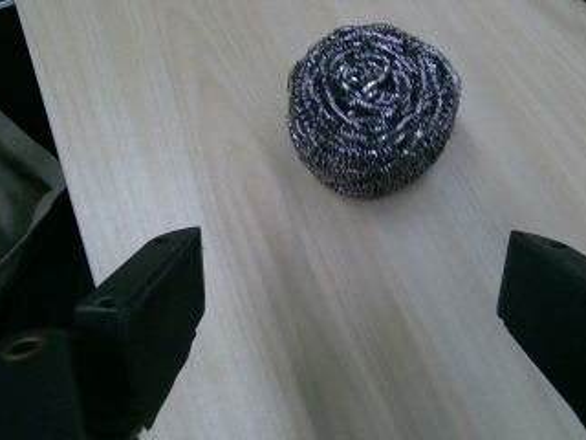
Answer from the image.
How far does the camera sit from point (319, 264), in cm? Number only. 15.3
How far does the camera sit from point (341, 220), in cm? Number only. 15.7
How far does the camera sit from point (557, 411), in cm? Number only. 13.3
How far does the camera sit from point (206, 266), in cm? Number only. 15.6
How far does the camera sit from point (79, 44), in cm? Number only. 18.9
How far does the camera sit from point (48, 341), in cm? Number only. 6.2
